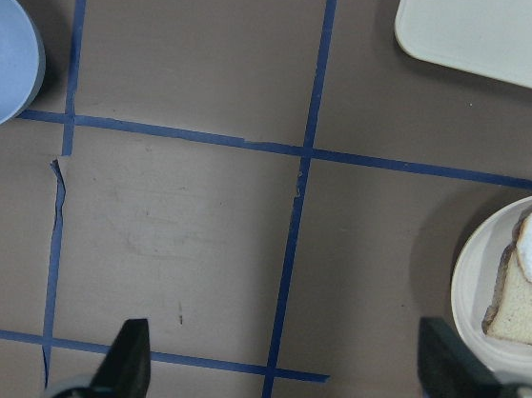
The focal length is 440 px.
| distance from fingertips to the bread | 39.7cm. |
